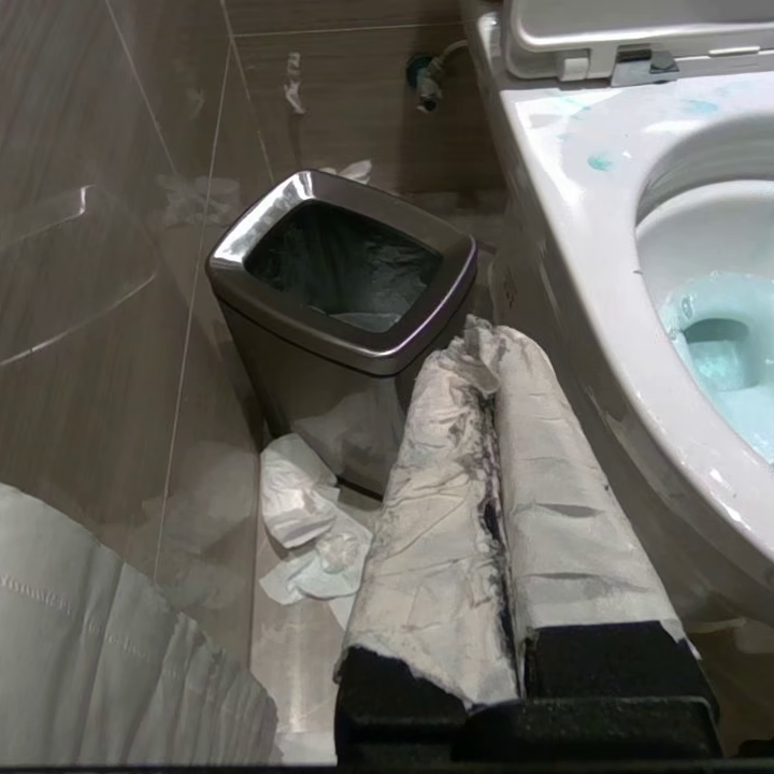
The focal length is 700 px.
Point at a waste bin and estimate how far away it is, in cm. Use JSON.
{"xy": [340, 267], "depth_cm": 76.8}
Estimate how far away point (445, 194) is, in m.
1.16
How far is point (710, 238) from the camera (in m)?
0.63
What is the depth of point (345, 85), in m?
1.00
